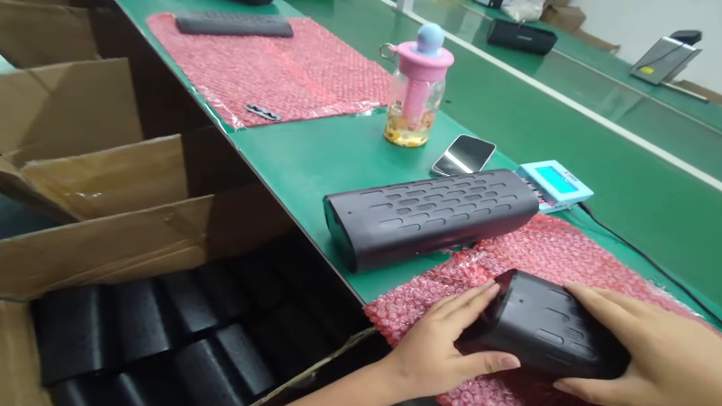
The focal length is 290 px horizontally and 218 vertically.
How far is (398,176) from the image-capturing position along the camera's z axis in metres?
0.442

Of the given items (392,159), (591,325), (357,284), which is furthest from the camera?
(392,159)

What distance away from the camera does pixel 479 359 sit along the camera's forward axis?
0.597ft

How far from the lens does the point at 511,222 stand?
0.290 metres

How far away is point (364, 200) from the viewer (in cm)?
27.1

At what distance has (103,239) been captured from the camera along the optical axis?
2.005ft

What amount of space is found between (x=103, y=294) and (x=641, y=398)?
0.951m

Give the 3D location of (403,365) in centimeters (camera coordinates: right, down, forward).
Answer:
(3.1, 16.6, 19.7)

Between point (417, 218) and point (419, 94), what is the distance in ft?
0.912

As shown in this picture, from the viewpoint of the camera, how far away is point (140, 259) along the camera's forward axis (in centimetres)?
75.3

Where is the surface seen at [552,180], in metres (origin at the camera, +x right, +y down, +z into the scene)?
(0.284, -0.048, 0.394)

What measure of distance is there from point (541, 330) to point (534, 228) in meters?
0.233

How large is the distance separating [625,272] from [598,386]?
26.6cm

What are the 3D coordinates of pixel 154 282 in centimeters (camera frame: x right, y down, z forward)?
(-49.7, 26.4, 77.8)

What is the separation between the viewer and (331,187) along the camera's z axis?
0.420 meters

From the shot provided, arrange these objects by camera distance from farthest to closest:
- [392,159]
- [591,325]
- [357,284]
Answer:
[392,159] → [357,284] → [591,325]

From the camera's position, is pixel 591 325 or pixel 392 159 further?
pixel 392 159

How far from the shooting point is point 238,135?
49.7cm

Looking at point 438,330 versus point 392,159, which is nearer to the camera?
point 438,330

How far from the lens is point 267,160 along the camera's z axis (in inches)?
18.04

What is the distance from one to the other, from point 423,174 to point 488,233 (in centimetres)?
19.4

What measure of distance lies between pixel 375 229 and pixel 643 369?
0.752ft
